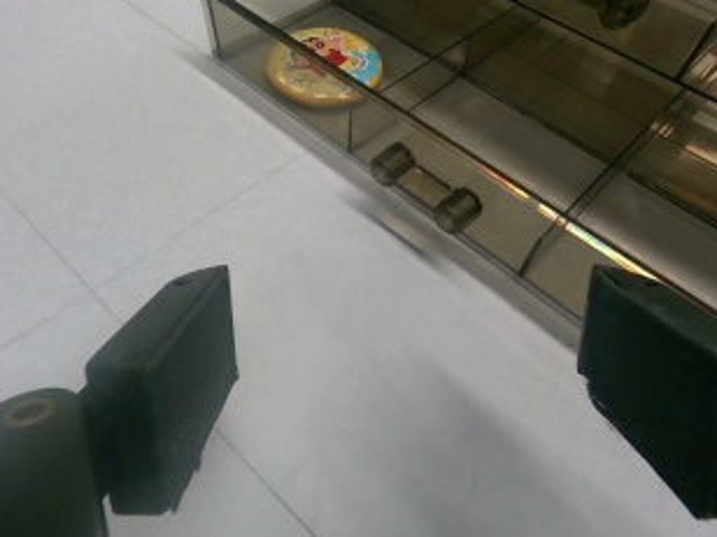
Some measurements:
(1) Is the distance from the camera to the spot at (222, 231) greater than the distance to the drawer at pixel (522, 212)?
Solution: Yes.
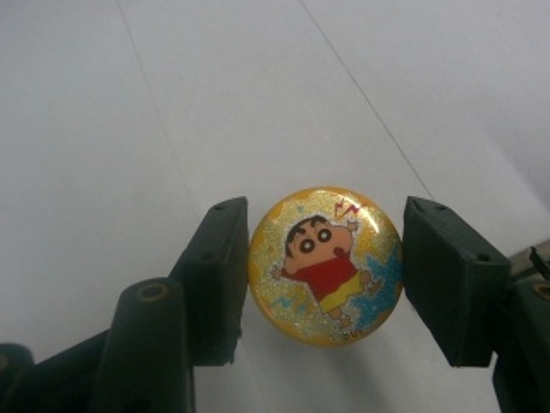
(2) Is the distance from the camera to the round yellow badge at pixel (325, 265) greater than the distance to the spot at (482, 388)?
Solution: No.
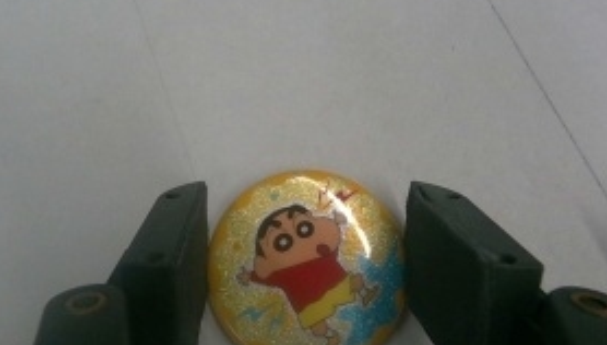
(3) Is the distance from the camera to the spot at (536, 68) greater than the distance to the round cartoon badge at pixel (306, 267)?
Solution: Yes.
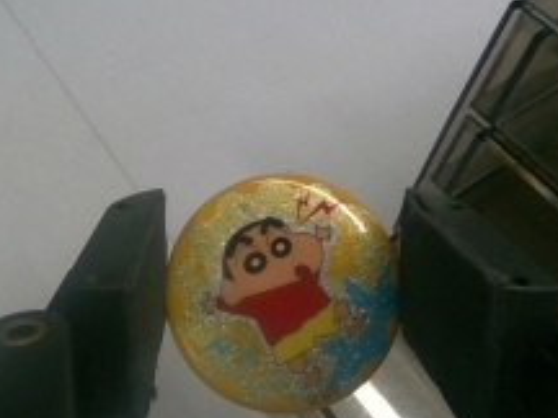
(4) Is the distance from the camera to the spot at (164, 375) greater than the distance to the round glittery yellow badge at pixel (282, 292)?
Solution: Yes.
